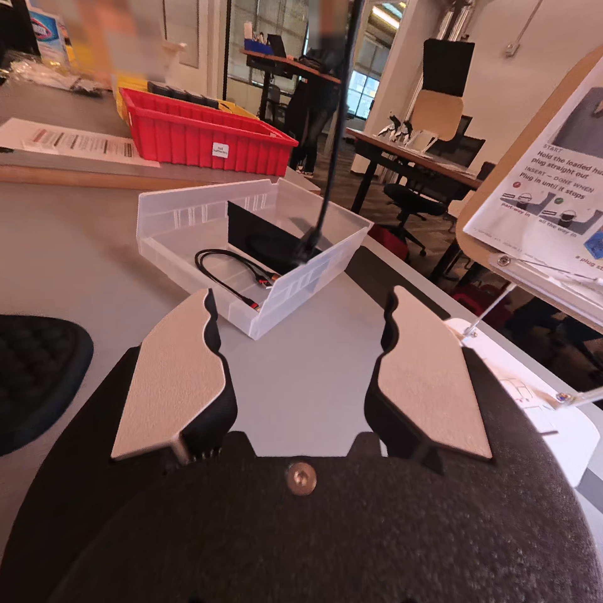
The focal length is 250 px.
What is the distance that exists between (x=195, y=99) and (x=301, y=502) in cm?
105.4

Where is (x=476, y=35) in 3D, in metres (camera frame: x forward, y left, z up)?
(3.589, -2.484, 3.768)

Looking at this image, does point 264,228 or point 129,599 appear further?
point 264,228

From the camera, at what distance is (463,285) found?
5.798ft

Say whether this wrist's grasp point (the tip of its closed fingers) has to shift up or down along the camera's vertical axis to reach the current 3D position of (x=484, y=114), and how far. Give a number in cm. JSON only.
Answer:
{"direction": "up", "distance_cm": 268.5}

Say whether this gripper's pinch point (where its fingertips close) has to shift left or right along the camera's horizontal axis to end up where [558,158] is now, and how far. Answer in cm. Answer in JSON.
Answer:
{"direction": "right", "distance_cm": 26.3}

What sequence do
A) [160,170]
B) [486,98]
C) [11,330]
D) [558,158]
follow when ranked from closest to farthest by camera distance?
[11,330] → [558,158] → [160,170] → [486,98]

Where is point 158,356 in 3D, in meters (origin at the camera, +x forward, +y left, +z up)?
(0.082, 0.046, -0.018)

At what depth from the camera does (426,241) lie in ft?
10.15

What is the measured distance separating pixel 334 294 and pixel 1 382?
37.7cm

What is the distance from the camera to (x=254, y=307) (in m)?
0.34

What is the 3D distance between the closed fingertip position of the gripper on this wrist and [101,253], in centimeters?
35.7

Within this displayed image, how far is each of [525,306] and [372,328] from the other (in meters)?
1.87

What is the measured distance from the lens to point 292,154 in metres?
3.18

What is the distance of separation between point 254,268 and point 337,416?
0.856ft

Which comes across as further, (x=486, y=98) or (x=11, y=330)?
(x=486, y=98)

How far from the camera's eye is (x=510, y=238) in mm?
277

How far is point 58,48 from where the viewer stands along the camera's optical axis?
951mm

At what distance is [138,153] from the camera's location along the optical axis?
2.030 ft

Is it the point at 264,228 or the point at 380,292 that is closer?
the point at 264,228

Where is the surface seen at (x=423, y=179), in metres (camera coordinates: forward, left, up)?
(1.634, -0.790, 0.786)

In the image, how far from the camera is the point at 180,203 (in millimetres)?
347

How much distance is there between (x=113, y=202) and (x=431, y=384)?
591mm

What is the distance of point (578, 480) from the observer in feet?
0.90

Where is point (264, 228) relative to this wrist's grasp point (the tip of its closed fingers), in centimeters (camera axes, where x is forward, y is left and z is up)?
(24.8, 5.7, 10.5)

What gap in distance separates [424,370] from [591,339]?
2290 mm

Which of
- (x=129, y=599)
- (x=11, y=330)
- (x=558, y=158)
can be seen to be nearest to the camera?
(x=129, y=599)
